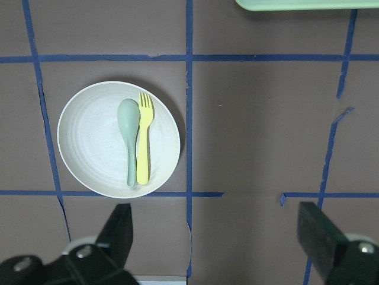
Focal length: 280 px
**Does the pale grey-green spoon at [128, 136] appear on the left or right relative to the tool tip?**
left

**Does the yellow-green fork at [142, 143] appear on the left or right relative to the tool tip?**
left

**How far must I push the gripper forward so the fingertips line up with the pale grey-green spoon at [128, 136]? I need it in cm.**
28.9

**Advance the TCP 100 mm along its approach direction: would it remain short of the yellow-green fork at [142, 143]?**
yes

